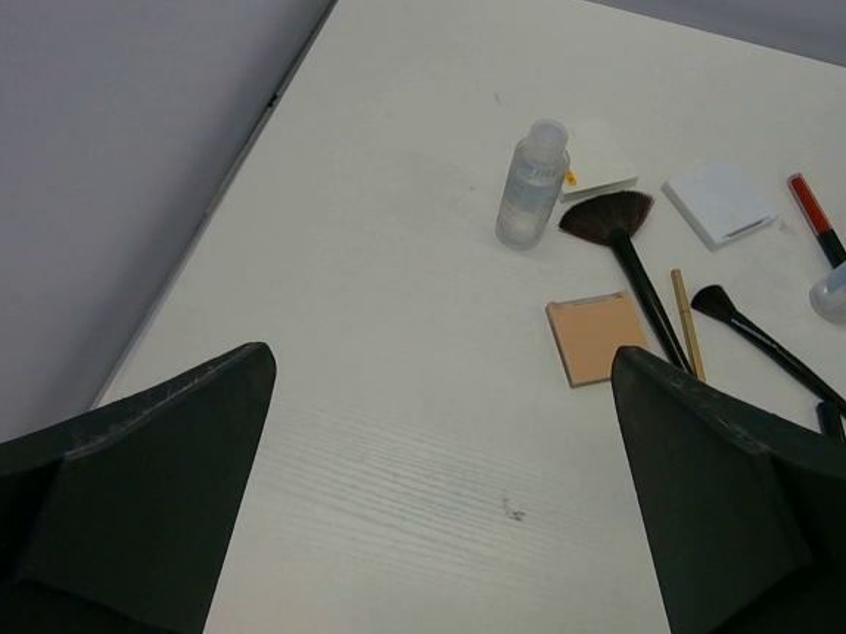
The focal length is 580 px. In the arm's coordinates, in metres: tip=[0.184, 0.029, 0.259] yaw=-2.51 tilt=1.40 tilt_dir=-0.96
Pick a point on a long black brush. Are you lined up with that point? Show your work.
Long black brush: at (606, 220)
Going straight down, the gripper lands at: (417, 511)
Error right in the image ≈ 0.148 m
Error up in the image ≈ 0.233 m
Image right, in the arm's axes = (cos(yaw), sin(yaw)) = (cos(-2.51), sin(-2.51)) = (-0.807, -0.590)
Image up, in the arm's axes = (-sin(yaw), cos(yaw)) = (0.590, -0.807)
Move = error right · image right + error up · image up = 0.148 · (-0.807, -0.590) + 0.233 · (0.590, -0.807) = (0.018, -0.275) m
New position = tip + move = (0.184, 0.029) + (0.018, -0.275) = (0.202, -0.246) m
Length of the move = √(0.018² + (-0.275)²) = 0.276 m
Lined up (within 0.02 m)? 0.276 ≥ 0.02, so no
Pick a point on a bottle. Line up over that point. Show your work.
Bottle: at (540, 158)
Going straight down, the gripper lands at: (417, 511)
Error right in the image ≈ 0.070 m
Error up in the image ≈ 0.211 m
Image right, in the arm's axes = (cos(yaw), sin(yaw)) = (cos(-2.51), sin(-2.51)) = (-0.807, -0.590)
Image up, in the arm's axes = (-sin(yaw), cos(yaw)) = (0.590, -0.807)
Move = error right · image right + error up · image up = 0.070 · (-0.807, -0.590) + 0.211 · (0.590, -0.807) = (0.068, -0.212) m
New position = tip + move = (0.184, 0.029) + (0.068, -0.212) = (0.252, -0.183) m
Length of the move = √(0.068² + (-0.212)²) = 0.223 m
Lined up before the move (within 0.02 m)? 0.223 ≥ 0.02, so no
